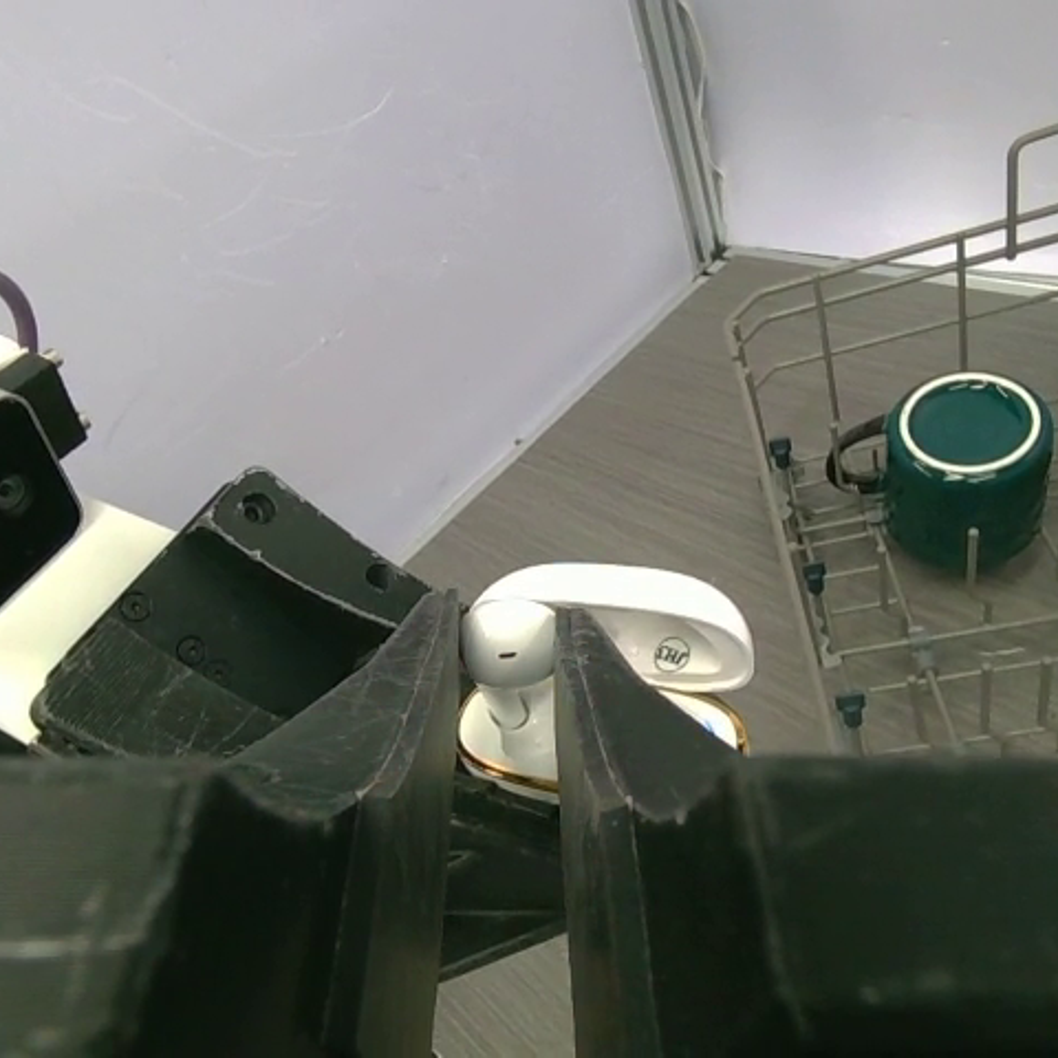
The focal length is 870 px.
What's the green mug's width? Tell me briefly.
I'd say 10.9 cm.
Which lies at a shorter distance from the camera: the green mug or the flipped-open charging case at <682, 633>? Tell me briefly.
The flipped-open charging case is closer.
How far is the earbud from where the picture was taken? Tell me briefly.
Estimated at 14.8 cm.
